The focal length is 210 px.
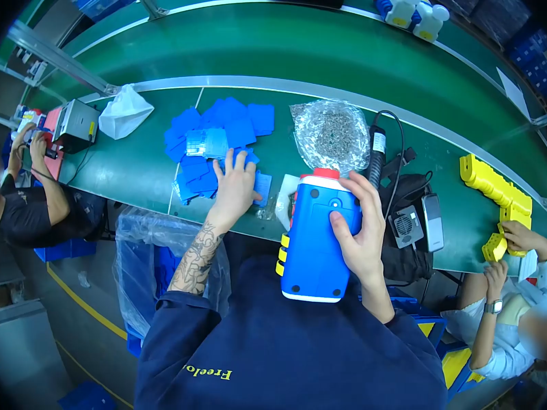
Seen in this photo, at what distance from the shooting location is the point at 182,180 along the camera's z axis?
45.7 centimetres

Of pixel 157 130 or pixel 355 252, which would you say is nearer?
pixel 355 252

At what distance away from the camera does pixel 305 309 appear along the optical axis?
1.027 ft

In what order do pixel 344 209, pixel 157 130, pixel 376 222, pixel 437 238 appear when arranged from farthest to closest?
1. pixel 157 130
2. pixel 437 238
3. pixel 344 209
4. pixel 376 222

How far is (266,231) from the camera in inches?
17.44

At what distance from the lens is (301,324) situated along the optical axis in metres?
0.28

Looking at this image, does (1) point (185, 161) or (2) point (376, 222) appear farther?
(1) point (185, 161)

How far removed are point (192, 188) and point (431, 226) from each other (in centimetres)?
54.0

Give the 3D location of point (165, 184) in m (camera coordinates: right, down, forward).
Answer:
(-0.262, -0.052, 0.465)

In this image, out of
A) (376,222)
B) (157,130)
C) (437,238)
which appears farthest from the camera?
(157,130)

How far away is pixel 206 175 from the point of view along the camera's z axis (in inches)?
17.69

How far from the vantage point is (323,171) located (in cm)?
33.8

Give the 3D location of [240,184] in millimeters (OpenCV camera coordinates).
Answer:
(-59, -37, 369)

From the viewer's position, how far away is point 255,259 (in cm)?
51.7

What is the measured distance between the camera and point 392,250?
413 mm

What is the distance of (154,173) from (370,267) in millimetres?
510

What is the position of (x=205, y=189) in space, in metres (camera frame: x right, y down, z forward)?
(-0.150, -0.035, 0.450)

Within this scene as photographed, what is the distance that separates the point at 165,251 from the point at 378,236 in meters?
0.99

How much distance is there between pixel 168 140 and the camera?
0.47m

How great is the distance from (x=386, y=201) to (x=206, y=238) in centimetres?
38.0

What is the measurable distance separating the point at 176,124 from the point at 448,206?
2.379 ft

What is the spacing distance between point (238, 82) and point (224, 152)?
20.8cm

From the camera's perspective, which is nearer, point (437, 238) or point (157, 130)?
point (437, 238)
